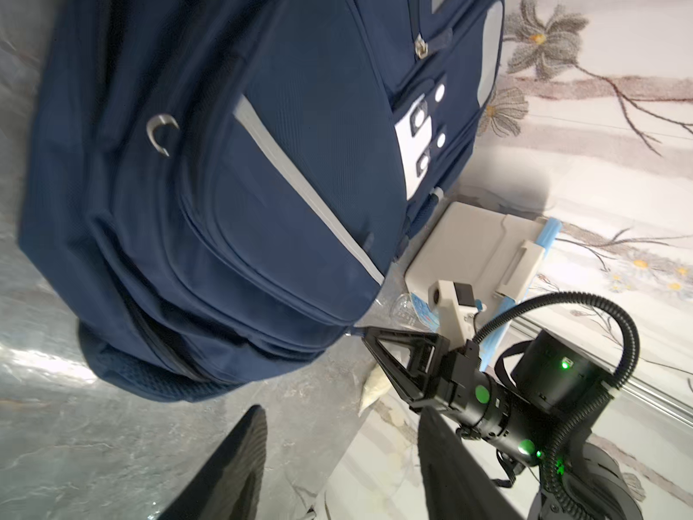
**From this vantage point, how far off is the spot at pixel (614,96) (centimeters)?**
38 centimeters

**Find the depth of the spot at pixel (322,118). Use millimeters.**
174 millimeters

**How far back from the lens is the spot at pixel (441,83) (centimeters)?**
27 centimeters

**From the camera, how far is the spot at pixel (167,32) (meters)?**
0.11 meters

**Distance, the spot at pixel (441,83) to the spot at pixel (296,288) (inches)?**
9 inches

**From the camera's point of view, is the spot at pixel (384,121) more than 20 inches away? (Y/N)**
N

